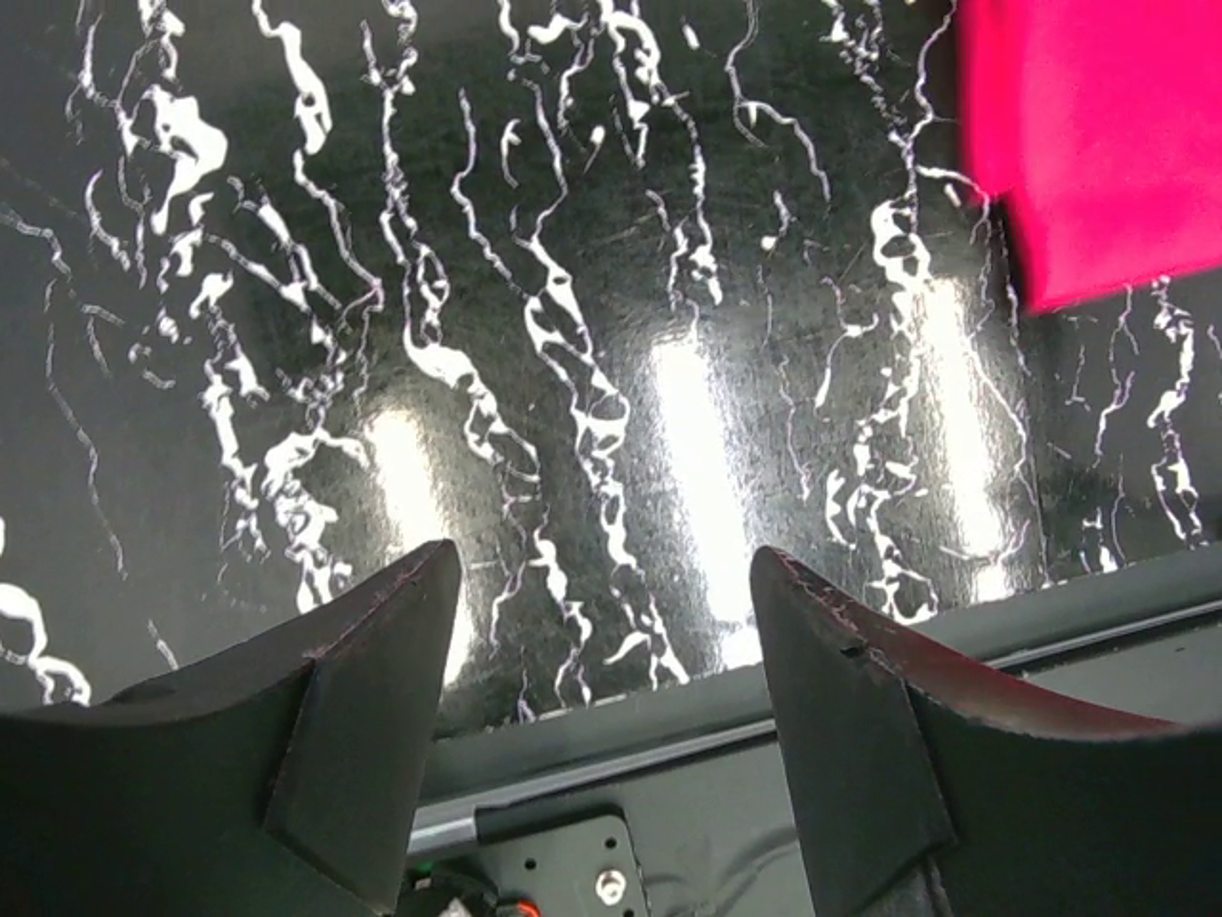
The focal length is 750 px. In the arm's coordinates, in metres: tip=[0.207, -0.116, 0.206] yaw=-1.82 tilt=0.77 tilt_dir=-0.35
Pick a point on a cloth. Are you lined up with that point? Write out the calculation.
Cloth: at (1089, 96)
Spot straight below the gripper: (565, 462)
Error right in the image ≈ 0.224 m
Error up in the image ≈ 0.163 m
Image right, in the arm's axes = (cos(yaw), sin(yaw)) = (cos(-1.82), sin(-1.82)) = (-0.247, -0.969)
Image up, in the arm's axes = (-sin(yaw), cos(yaw)) = (0.969, -0.247)
Move = error right × image right + error up × image up = 0.224 × (-0.247, -0.969) + 0.163 × (0.969, -0.247) = (0.103, -0.257) m
Target = tip + move = (0.207, -0.116) + (0.103, -0.257) = (0.310, -0.373) m
Length of the move = √(0.103² + (-0.257)²) = 0.277 m
Lined up (within 0.02 m)? 0.277 ≥ 0.02, so no
